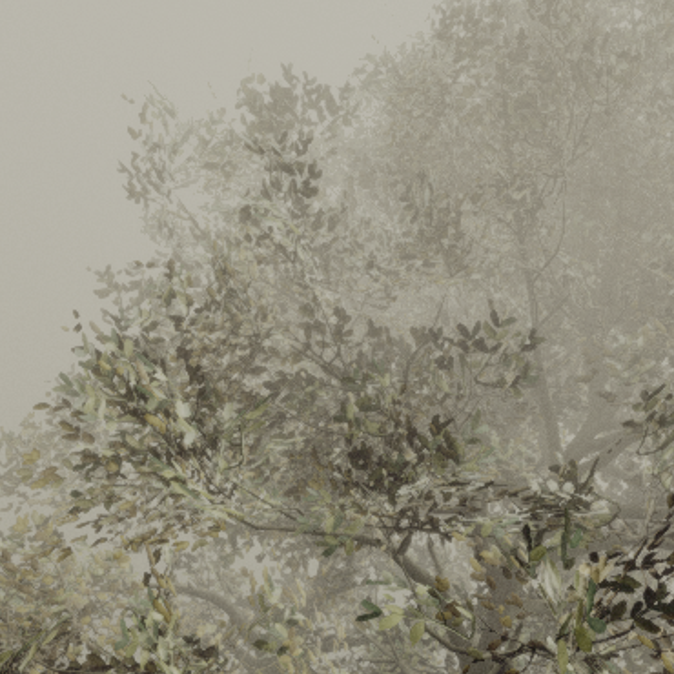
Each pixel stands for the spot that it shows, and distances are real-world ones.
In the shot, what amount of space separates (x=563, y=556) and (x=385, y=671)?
7.26 metres

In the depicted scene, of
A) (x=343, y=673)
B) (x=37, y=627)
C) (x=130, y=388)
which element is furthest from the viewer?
(x=343, y=673)

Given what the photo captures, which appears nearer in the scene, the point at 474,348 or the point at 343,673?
the point at 474,348

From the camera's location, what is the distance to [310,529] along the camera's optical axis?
198 inches

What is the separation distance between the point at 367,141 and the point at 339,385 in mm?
9109

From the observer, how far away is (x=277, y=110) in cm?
894

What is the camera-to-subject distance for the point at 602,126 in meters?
8.50

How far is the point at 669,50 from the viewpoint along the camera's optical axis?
25.0 feet

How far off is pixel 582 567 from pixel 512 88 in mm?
6678

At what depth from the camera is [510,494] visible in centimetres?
406

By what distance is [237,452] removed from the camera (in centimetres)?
701

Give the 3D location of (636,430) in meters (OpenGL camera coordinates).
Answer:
(3.58, -1.11, -6.43)

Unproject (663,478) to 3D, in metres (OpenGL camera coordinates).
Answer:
(2.73, -1.17, -4.43)

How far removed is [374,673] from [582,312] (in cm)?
751

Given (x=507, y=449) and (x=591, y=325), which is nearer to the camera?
(x=507, y=449)

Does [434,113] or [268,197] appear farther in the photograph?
[434,113]

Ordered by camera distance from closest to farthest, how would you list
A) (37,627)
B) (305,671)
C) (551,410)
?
(305,671) < (37,627) < (551,410)

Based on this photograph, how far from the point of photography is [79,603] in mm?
6482

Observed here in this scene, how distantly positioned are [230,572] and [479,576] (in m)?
13.9

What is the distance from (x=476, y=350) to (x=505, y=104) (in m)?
3.79

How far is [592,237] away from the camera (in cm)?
951

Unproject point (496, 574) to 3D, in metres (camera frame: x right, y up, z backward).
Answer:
(2.05, -3.04, -6.98)

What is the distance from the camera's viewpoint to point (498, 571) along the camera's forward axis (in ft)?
23.1
